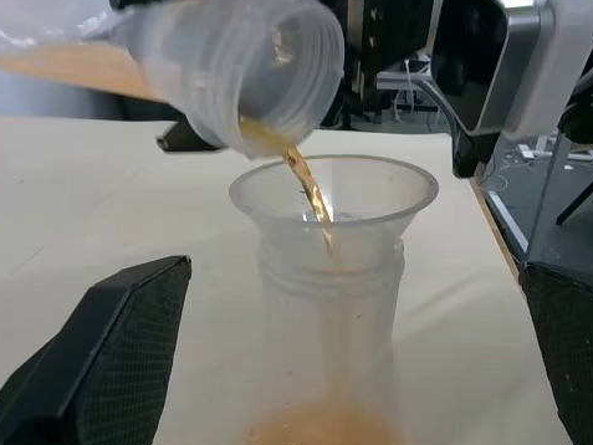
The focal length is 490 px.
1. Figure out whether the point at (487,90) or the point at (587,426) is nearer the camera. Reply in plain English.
The point at (587,426) and the point at (487,90) differ in depth, and the closer of them is the point at (587,426).
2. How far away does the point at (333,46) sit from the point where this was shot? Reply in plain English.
The estimated depth of the point at (333,46) from the camera is 0.138 metres.
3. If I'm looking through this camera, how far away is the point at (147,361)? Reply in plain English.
The point at (147,361) sits 0.076 metres from the camera.
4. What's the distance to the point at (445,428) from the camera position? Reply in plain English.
The distance between the lens and the point at (445,428) is 0.219 metres.
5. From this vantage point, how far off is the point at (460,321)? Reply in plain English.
The point at (460,321) lies at roughly 0.300 metres from the camera.
